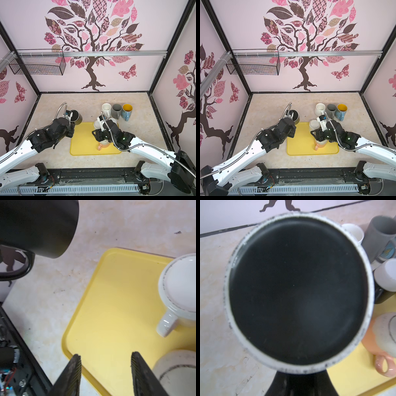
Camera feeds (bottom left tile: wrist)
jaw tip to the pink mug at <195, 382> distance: 4 inches
